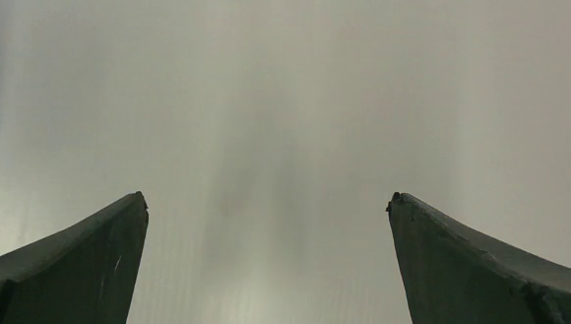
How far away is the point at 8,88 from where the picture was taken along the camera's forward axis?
230mm

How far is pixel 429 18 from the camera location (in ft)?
0.997

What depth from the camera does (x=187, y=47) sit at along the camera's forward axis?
25.7cm

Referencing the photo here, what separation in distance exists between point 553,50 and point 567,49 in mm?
13

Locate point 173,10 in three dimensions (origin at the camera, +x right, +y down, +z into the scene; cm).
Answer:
(-6.9, -9.3, 25.8)

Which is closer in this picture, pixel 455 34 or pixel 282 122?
pixel 282 122

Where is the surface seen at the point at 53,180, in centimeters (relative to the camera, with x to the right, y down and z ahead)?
(-12.9, 1.0, 23.1)

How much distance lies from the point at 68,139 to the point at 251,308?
0.472 feet

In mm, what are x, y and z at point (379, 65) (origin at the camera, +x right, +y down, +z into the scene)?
(64, -66, 290)

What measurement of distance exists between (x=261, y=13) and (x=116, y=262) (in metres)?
0.200

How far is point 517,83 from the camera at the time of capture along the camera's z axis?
31.8 cm

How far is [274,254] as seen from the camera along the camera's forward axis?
259mm

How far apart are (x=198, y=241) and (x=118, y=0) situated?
0.498ft

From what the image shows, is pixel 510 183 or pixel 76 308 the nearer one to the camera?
pixel 76 308

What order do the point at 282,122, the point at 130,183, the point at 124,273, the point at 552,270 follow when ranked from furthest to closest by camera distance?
the point at 282,122 → the point at 130,183 → the point at 124,273 → the point at 552,270

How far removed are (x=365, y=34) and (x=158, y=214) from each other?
0.587 feet

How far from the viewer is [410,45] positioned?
297mm

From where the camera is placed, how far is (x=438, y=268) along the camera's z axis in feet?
0.360

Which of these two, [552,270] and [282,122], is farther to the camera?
[282,122]

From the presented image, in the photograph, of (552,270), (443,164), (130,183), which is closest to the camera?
(552,270)

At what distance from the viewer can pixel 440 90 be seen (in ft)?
0.984

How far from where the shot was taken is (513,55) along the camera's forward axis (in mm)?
319

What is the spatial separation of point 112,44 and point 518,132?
0.284 meters
